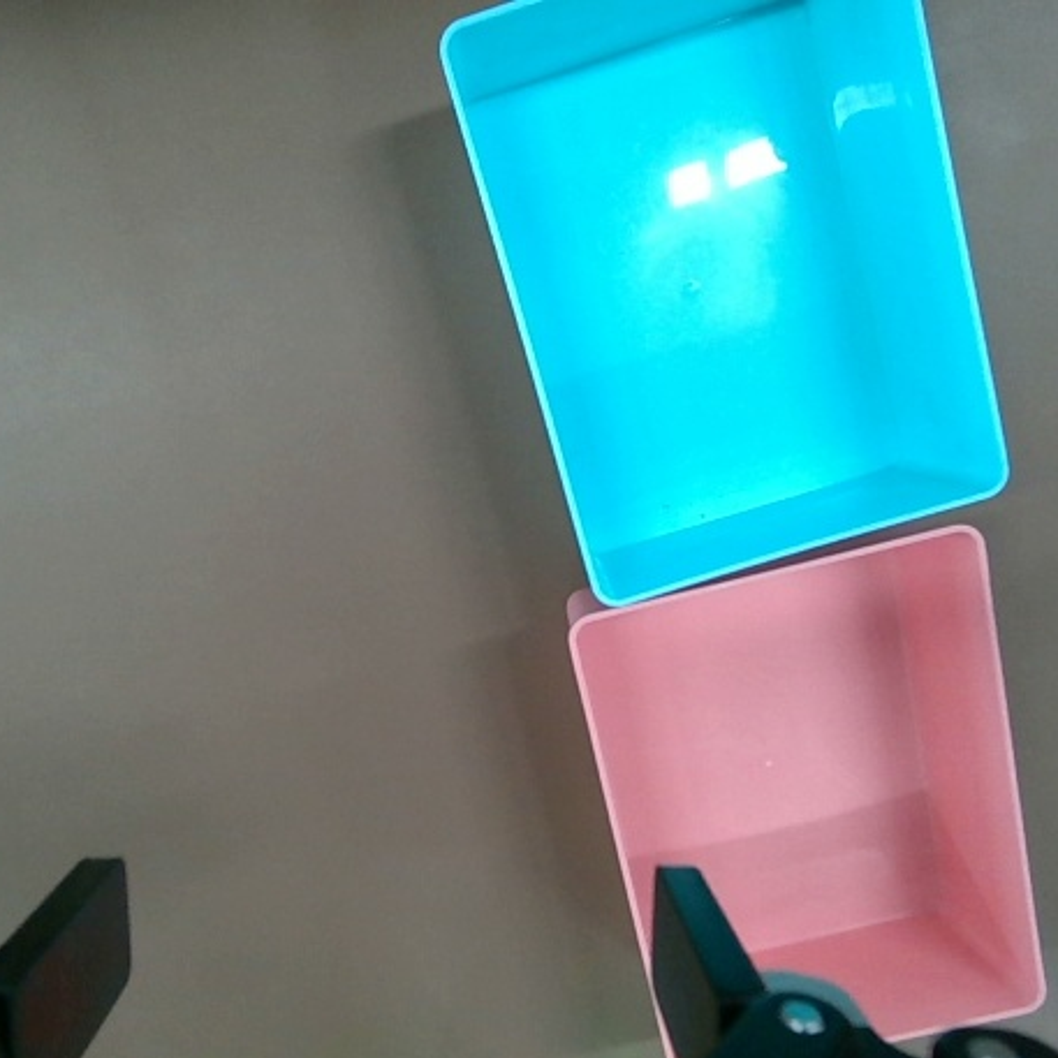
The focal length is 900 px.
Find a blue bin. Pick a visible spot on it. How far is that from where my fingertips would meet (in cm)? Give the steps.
Where the fingertips would meet: at (398, 885), depth ≈ 16.4 cm
Blue bin: at (716, 184), depth ≈ 55.9 cm
Forward = object depth - fingertip depth = 55.9 - 16.4 = 39.5 cm
Right of the fingertips ≈ 17.3 cm
Down from the fingertips ≈ -29.5 cm
Distance = √(forward² + right² + down²) = √(39.5² + 17.3² + (-29.5)²) = 52.2 cm
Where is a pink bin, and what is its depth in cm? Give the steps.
Pixel: (804, 739)
Opposite edges: (616, 838), (1013, 767)
Size in pixels = √((1013 - 616)² + (838 - 767)²) = 403 px
Physical size ≈ 25.4 cm
Distance from the camera = focal length × physical size / size in pixels = 900 × 25.4 / 403 = 56.7 cm
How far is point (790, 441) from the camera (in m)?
0.588
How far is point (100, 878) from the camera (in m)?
0.140
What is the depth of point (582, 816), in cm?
63.4
